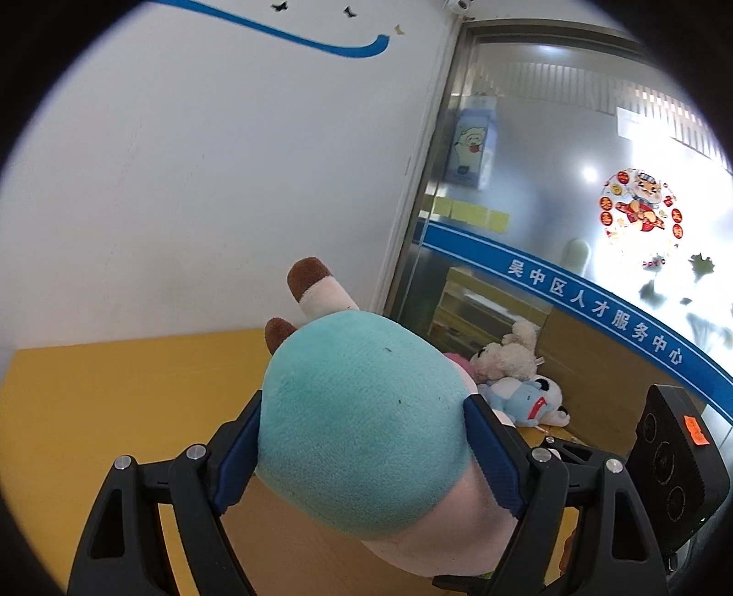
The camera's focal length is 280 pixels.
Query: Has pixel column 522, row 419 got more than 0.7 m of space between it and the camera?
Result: Nope
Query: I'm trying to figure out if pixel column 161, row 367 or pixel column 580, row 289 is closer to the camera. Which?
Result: Looks like pixel column 161, row 367.
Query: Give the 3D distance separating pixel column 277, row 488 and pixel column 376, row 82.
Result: Close to 0.942 m.
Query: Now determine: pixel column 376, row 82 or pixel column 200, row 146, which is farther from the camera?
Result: That would be pixel column 376, row 82.
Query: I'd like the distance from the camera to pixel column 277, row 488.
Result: Maybe 0.088 m.
